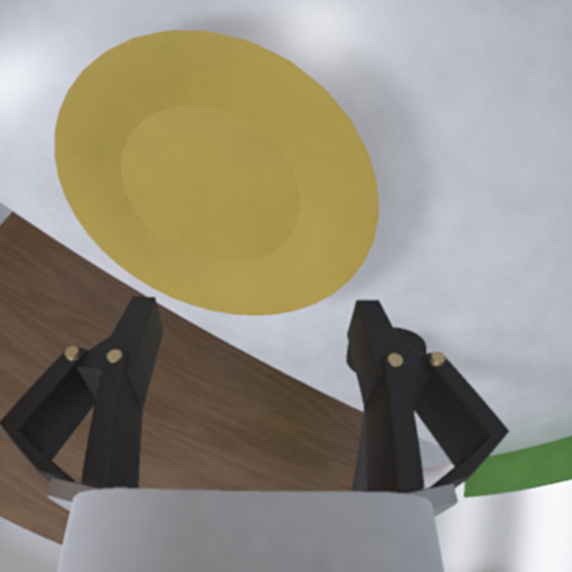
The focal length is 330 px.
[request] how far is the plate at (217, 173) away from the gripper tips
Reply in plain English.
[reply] The gap is 139 millimetres.
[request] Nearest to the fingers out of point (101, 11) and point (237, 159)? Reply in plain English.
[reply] Point (237, 159) is the closer one.
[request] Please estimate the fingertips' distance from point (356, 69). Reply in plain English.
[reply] Around 143 millimetres to point (356, 69).
